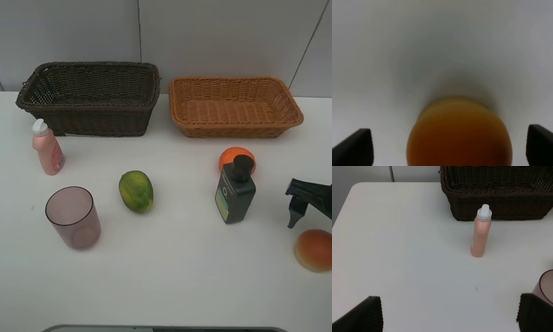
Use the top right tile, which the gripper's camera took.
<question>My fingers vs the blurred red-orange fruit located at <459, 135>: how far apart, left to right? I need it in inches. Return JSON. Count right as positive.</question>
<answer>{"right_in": 0.2}</answer>
